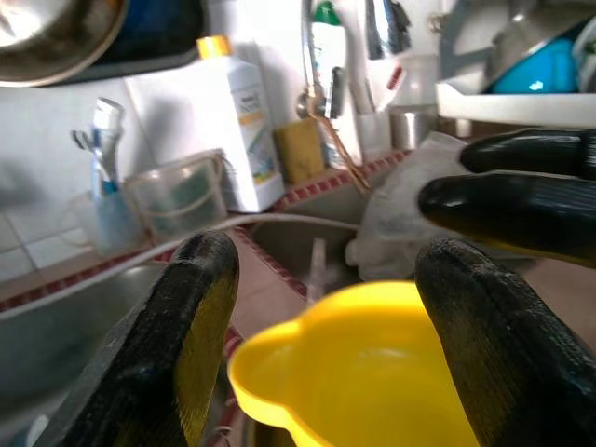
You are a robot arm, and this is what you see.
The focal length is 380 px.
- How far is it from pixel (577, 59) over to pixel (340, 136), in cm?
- Roughly 36.0cm in a straight line.
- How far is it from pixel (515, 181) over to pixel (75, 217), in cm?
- Roughly 48.4cm in a straight line.
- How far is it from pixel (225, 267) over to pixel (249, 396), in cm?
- Roughly 9.3cm in a straight line.
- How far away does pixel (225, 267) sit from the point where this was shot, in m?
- The depth is 0.090m.
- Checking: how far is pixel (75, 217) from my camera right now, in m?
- Somewhere near 0.460m.
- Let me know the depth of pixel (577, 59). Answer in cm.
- That's 54.5cm.
